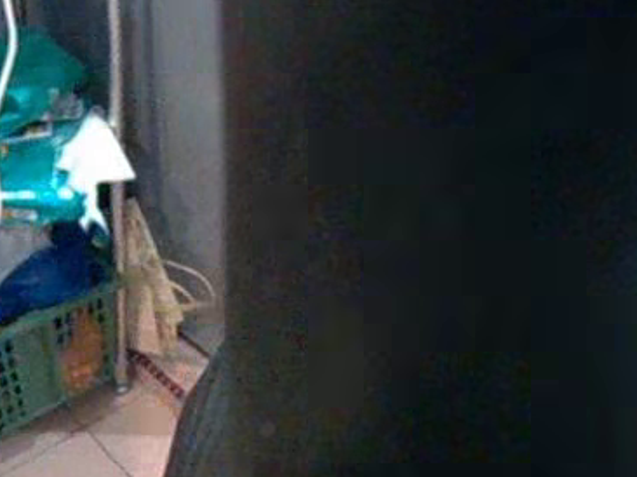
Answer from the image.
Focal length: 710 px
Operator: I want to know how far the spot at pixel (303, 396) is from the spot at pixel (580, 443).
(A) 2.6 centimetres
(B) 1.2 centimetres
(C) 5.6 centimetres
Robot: (A) 2.6 centimetres
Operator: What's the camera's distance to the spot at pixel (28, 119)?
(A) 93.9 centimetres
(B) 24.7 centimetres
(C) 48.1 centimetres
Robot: (A) 93.9 centimetres
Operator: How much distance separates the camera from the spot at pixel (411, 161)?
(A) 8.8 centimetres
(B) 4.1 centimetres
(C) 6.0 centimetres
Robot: (C) 6.0 centimetres
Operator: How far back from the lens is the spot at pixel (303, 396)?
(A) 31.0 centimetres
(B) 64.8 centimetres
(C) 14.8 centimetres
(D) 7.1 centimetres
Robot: (D) 7.1 centimetres
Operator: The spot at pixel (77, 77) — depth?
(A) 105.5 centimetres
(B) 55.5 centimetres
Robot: (A) 105.5 centimetres
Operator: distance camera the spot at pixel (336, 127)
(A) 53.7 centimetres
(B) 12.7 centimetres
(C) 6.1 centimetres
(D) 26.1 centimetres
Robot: (C) 6.1 centimetres
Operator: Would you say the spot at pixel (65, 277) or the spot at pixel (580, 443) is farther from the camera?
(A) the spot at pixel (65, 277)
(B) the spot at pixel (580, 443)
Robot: (A) the spot at pixel (65, 277)
